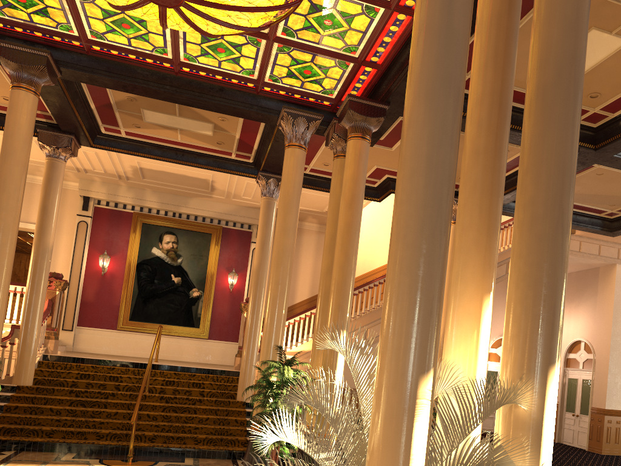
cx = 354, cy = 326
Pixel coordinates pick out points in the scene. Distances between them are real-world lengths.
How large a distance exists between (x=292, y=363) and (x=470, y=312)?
13.6 ft

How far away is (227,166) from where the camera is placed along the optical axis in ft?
38.5

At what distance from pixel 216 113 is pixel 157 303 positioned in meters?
7.46

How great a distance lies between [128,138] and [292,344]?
7571 millimetres

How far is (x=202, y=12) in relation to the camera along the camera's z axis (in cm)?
580

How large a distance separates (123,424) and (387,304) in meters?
8.24

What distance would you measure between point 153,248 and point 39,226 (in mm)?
5222

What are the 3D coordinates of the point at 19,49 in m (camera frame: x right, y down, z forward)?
(-4.64, -3.83, 7.28)

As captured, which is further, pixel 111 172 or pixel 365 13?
pixel 111 172

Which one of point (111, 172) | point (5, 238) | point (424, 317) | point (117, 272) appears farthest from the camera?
point (117, 272)

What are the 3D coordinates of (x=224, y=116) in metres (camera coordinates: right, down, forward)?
(-2.39, -3.83, 9.62)

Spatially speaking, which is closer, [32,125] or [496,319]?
[32,125]

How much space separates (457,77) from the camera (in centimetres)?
304

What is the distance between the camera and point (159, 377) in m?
11.5

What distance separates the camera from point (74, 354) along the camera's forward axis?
1280 cm

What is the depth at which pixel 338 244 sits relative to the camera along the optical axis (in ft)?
25.8

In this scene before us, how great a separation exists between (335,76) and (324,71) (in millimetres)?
196

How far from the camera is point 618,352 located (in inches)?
624

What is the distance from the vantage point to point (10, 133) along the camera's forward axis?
7338 mm

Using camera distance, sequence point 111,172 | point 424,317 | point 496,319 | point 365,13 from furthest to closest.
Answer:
1. point 496,319
2. point 111,172
3. point 365,13
4. point 424,317

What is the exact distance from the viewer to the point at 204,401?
10971 mm

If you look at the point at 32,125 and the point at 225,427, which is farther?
the point at 225,427

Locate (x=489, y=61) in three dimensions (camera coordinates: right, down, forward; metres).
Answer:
(1.04, -2.06, 4.10)
